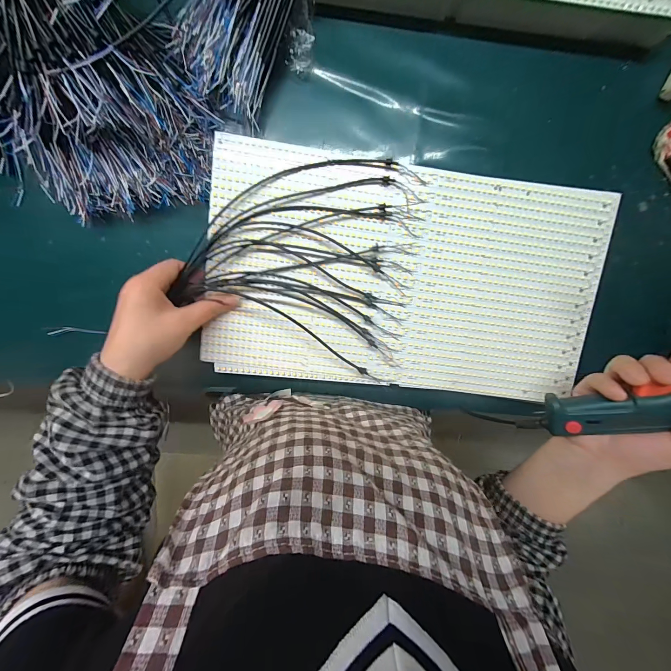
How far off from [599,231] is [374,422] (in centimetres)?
32.0

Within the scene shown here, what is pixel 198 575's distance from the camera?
0.156m

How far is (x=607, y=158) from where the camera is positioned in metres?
0.330

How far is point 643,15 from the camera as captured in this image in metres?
0.272

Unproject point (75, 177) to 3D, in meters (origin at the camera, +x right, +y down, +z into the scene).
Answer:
(-0.253, -0.154, 0.286)

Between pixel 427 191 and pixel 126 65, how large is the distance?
28.7 cm

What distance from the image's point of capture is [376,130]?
1.040 ft

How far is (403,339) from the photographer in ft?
1.099

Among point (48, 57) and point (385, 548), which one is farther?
point (48, 57)

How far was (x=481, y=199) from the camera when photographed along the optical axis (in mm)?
310

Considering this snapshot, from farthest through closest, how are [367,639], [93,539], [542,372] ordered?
[542,372], [93,539], [367,639]

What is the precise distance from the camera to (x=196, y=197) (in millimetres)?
314

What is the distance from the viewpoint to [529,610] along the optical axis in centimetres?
17.3

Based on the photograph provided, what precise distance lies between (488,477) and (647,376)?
0.204 m

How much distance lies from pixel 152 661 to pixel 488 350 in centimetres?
35.7

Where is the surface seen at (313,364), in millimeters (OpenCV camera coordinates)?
(-25, 33, 337)

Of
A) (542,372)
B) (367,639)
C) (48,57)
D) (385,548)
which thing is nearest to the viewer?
(367,639)

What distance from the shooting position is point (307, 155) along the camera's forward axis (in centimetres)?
29.8

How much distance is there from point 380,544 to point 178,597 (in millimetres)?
110

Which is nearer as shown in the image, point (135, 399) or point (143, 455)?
point (135, 399)

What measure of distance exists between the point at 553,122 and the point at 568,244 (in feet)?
0.444

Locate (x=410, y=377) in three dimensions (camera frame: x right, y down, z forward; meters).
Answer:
(0.088, 0.049, 0.343)
